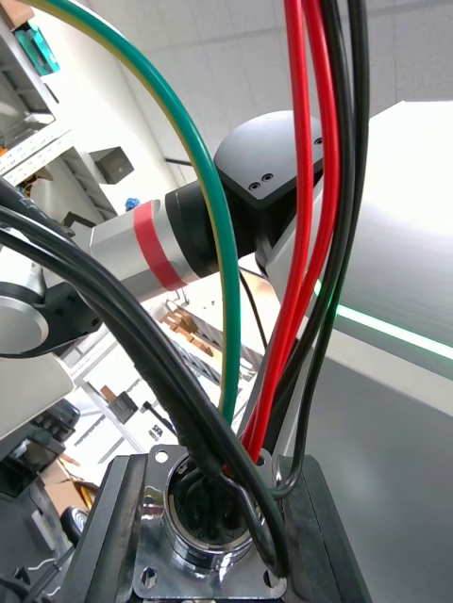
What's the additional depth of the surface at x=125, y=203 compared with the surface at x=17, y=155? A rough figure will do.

0.7 m farther.

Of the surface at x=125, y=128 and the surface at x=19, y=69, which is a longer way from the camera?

The surface at x=125, y=128 is the farther one.

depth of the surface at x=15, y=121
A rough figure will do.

About 2.4 m from the camera.

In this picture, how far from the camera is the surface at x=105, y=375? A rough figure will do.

Maybe 2.8 m.

